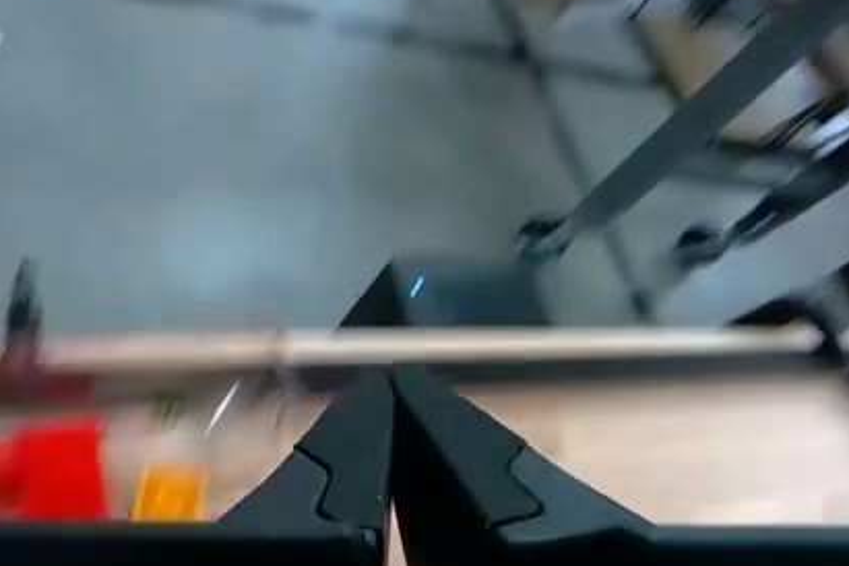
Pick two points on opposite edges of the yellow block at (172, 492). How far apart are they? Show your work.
Real size ≈ 3.4 cm
Opposite edges: (135, 492), (205, 492)
Apparent size = 205 - 135 = 70 px
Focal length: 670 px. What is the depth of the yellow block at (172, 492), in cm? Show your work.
Depth = focal length * real size / apparent size = 670 * 3.4 / 70 = 32.5 cm
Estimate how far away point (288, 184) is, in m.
1.619
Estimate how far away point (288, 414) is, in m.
0.399
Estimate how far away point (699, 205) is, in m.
2.085
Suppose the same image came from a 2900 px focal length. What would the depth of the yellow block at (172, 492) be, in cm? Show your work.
Depth = focal length * real size / apparent size = 2900 * 3.4 / 70 = 140.9 cm
